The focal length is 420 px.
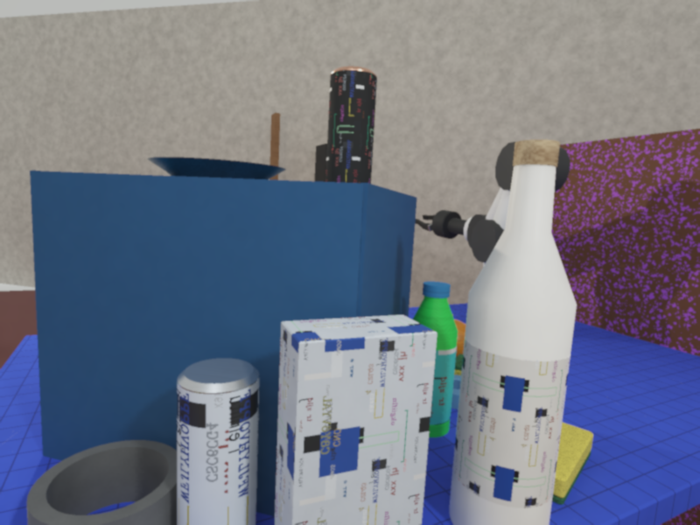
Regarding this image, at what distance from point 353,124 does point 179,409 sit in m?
0.330

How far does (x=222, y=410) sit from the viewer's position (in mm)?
265

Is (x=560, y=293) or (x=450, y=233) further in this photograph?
(x=450, y=233)

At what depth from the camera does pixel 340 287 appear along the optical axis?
302mm

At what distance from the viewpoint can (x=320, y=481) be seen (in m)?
0.246

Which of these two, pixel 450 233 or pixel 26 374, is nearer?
pixel 26 374

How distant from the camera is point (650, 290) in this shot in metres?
0.884

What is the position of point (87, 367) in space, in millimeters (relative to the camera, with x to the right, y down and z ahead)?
(-231, 92, 374)

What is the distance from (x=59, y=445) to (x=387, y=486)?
321 mm

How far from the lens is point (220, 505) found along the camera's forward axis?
0.896 feet

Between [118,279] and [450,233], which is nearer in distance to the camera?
[118,279]

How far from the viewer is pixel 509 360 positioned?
0.968 ft

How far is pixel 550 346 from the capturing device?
0.953ft

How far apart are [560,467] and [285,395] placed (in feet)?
0.922

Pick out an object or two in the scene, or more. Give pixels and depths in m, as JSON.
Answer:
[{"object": "can", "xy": [351, 125], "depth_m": 0.463}, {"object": "bottle", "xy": [515, 360], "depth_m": 0.293}, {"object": "plate", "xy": [215, 168], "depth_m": 0.411}]

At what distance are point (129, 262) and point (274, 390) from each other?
0.159 meters

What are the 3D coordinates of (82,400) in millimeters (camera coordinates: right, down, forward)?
(-239, 123, 379)

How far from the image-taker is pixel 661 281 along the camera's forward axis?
0.866 meters
